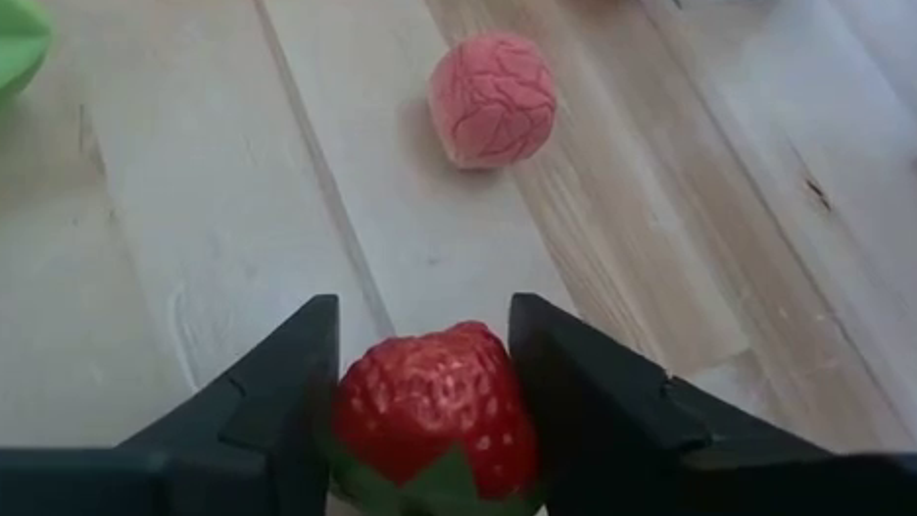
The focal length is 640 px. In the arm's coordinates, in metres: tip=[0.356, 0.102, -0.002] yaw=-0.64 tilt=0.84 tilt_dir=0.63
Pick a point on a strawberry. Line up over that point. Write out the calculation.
Strawberry: pixel (435, 412)
Where the gripper would land: (390, 341)
Error right in the image ~ -0.007 m, ignoring height (the point only appears right of the landing spot because of the viewpoint)
Error up in the image ~ -0.018 m
Image right, in the arm's axes = (cos(yaw), sin(yaw)) = (cos(-0.64), sin(-0.64)) = (0.802, -0.597)
Image up, in the arm's axes = (-sin(yaw), cos(yaw)) = (0.597, 0.802)
Move = error right * image right + error up * image up = -0.007 * (0.802, -0.597) + (-0.018) * (0.597, 0.802) = (-0.016, -0.010) m
Goal = tip + move = (0.356, 0.102) + (-0.016, -0.010) = (0.340, 0.092) m
Length of the move = sqrt((-0.016)**2 + (-0.010)**2) = 0.019 m
Already lined up (within 0.02 m)? 0.019 < 0.02, so yes
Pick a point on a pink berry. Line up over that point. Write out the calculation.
Pink berry: pixel (492, 101)
Where the gripper would land: (390, 341)
Error right in the image ~ 0.015 m
Error up in the image ~ 0.046 m
Image right, in the arm's axes = (cos(yaw), sin(yaw)) = (cos(-0.64), sin(-0.64)) = (0.802, -0.597)
Image up, in the arm's axes = (-sin(yaw), cos(yaw)) = (0.597, 0.802)
Move = error right * image right + error up * image up = 0.015 * (0.802, -0.597) + 0.046 * (0.597, 0.802) = (0.039, 0.028) m
Goal = tip + move = (0.356, 0.102) + (0.039, 0.028) = (0.395, 0.130) m
Length of the move = sqrt(0.039**2 + 0.028**2) = 0.048 m
Already lined up (within 0.02 m)? 0.048 >= 0.02, so no
